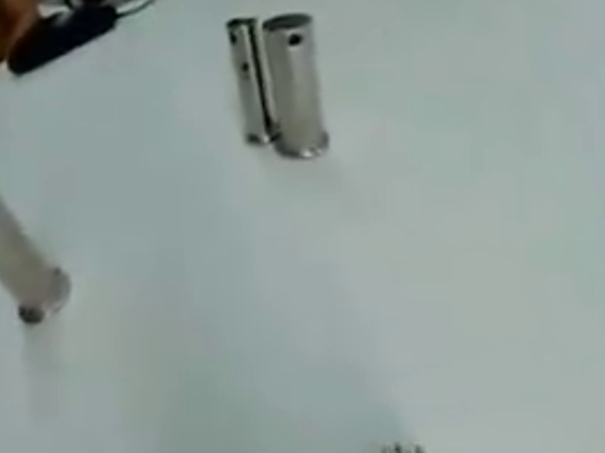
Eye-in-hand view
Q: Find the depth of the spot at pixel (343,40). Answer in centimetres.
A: 31.6 cm
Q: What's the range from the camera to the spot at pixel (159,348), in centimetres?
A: 16.3 cm
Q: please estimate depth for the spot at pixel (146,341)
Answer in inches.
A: 6.5 in
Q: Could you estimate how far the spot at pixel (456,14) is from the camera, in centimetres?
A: 34.2 cm
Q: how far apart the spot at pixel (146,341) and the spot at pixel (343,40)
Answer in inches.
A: 9.4 in
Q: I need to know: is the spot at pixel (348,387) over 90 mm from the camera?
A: yes
